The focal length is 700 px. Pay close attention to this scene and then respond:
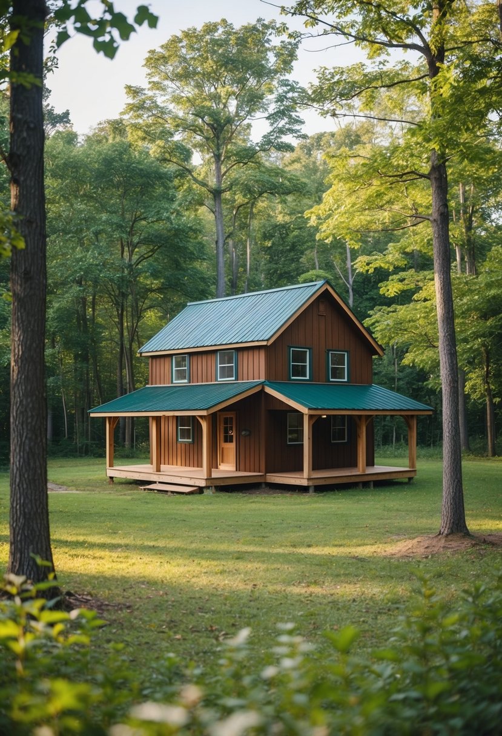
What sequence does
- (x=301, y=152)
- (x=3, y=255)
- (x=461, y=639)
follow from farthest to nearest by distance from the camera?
(x=301, y=152)
(x=3, y=255)
(x=461, y=639)

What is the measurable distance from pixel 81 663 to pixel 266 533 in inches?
376

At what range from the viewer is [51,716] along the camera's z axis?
10.7 ft

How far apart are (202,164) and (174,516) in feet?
98.7

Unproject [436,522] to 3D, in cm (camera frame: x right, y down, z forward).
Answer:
(374, 311, 1404)

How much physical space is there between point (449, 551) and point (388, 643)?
574 cm

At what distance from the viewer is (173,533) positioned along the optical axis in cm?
1277

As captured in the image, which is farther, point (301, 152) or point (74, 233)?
point (301, 152)

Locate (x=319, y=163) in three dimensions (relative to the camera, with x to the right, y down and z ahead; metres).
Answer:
(5.30, -15.84, 54.09)

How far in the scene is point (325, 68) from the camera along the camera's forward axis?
12.7 metres

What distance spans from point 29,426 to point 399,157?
8.45 m

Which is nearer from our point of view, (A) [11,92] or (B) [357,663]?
(B) [357,663]

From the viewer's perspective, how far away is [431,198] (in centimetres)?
1388

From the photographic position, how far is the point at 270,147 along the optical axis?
37.8 meters

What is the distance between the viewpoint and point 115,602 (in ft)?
24.0

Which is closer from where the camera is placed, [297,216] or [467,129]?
[467,129]

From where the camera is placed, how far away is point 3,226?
5.65m

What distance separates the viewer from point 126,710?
3928 millimetres

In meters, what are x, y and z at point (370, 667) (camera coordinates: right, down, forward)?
(0.53, 1.33, 3.09)

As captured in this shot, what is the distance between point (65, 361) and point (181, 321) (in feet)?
52.5

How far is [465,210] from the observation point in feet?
107

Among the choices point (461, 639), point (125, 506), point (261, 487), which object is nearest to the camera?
point (461, 639)

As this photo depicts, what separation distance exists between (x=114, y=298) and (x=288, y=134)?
41.8 feet
